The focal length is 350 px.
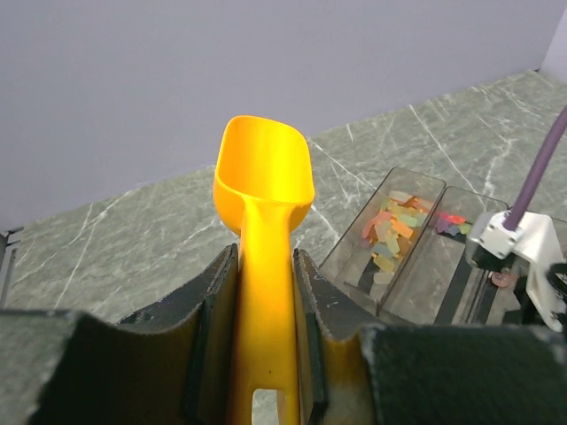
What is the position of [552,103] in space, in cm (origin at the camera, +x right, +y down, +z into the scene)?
(54.2, -22.4, 68.8)

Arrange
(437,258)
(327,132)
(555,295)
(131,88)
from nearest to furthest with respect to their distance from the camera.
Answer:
(555,295), (437,258), (131,88), (327,132)

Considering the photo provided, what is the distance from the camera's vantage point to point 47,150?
541 millimetres

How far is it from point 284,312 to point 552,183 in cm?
59.7

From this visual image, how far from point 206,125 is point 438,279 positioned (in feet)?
1.453

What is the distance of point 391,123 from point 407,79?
9.8cm

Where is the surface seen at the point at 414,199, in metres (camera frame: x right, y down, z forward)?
(0.206, -0.024, 0.540)

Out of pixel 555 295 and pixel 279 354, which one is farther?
pixel 555 295

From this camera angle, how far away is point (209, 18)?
0.500 metres

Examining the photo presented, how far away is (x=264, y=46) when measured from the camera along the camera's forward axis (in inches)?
21.85

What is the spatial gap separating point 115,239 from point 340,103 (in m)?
0.476

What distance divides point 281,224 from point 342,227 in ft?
1.210

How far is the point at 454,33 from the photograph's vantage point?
26.19 inches

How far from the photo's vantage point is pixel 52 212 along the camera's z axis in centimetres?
61.0

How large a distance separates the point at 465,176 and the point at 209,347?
59.1 centimetres

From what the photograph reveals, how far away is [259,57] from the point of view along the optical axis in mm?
564

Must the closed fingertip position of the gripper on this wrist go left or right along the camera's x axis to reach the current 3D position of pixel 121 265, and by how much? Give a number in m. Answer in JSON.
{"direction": "left", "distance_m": 0.231}

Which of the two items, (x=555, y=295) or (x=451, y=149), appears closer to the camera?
(x=555, y=295)

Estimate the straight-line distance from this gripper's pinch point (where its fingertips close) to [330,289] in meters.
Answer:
0.054

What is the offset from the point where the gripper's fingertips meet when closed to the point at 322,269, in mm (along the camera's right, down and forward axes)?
(61, 56, 320)

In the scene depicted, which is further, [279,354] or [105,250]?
[105,250]

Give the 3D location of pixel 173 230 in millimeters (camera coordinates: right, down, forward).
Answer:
(-173, 25, 549)

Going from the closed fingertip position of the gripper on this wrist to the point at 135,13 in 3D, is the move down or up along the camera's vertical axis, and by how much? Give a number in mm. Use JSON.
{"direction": "up", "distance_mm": 290}

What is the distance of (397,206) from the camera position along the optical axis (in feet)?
1.743

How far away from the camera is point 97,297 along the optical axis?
474 mm

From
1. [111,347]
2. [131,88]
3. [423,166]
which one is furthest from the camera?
[423,166]

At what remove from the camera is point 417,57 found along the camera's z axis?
0.673m
